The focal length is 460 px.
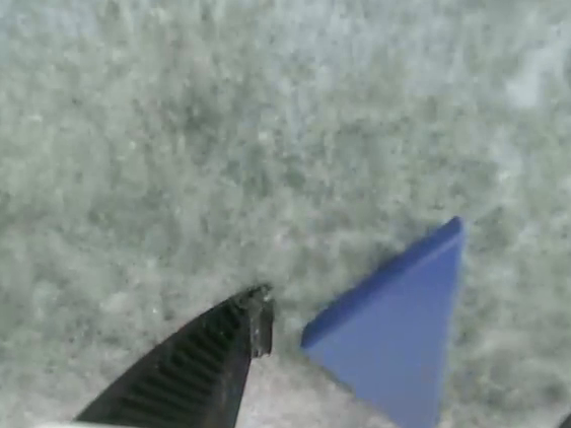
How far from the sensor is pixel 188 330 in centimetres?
9.9

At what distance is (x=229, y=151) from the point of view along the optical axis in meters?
0.10

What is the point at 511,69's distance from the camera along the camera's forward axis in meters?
0.09

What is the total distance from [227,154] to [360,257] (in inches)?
1.67

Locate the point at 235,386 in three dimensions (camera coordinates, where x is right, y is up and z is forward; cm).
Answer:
(-1.1, -3.7, 10.0)

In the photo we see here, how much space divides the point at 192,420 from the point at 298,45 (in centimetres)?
7.3

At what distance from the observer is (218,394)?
0.286 feet

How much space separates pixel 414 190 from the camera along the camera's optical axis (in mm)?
106

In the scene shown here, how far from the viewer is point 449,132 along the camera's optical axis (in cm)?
9.8

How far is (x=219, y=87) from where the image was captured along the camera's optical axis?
98 mm

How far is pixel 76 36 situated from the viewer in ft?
0.31

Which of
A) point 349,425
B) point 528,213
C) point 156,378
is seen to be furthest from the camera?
point 349,425

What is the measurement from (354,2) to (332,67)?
0.01m

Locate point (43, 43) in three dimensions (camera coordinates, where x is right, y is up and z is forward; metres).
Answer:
(-0.051, 0.036, 0.097)

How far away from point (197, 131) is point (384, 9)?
4.7 cm

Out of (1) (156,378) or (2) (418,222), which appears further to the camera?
(2) (418,222)

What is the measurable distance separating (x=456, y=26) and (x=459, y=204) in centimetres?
4.0

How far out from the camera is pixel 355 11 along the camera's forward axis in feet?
0.29

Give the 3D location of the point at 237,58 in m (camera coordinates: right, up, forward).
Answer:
(-0.010, 0.032, 0.095)

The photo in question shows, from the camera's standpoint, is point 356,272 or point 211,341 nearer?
point 211,341

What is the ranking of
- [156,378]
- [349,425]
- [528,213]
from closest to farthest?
[156,378]
[528,213]
[349,425]

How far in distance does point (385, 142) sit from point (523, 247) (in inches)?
1.77

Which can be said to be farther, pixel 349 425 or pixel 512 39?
pixel 349 425
